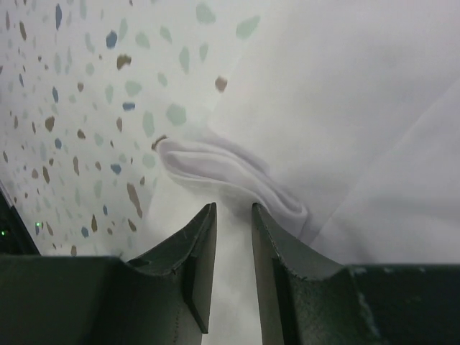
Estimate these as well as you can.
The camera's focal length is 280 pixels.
In the approach direction, what's the distance between the fingertips and the white cloth located at <341, 97>?
a) 2.2 inches
b) 1.1 inches
b
How far should the hand move laterally to line up with the white cloth located at <341, 97>?
a) right by 1.9 inches
b) left by 1.9 inches
a
